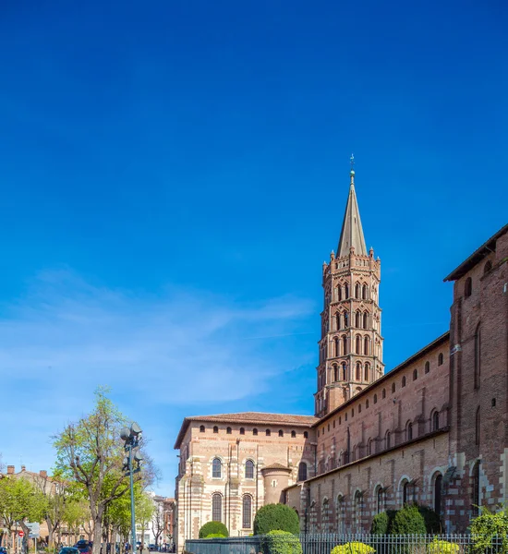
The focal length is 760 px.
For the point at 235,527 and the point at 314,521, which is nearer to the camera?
the point at 314,521

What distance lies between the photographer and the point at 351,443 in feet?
208

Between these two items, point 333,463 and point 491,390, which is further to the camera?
point 333,463

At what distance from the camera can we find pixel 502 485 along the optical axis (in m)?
28.1

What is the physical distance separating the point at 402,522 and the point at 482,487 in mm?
3699

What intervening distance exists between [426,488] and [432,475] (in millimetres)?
1205

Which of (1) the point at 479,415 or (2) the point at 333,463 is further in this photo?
(2) the point at 333,463

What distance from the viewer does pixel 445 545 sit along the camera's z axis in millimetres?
26016

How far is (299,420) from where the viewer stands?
79.6 metres

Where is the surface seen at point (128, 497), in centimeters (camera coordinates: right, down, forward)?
(-931, 1638, 5644)

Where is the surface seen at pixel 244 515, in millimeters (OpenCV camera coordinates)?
(-954, 23477, 74625)

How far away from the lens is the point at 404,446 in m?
40.1

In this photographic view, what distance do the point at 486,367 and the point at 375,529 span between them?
936cm

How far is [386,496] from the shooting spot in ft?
140

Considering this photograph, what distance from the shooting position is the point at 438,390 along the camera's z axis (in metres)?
43.2

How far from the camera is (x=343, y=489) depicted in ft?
174

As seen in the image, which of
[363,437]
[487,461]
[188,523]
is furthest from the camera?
[188,523]

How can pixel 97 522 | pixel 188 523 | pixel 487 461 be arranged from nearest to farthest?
1. pixel 487 461
2. pixel 97 522
3. pixel 188 523

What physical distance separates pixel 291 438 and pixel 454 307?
4578cm

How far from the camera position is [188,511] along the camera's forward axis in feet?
242

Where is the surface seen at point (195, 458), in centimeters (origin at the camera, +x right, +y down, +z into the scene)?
(-578, 1788, 7475)

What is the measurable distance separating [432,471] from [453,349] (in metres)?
6.06

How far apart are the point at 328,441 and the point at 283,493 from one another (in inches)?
269
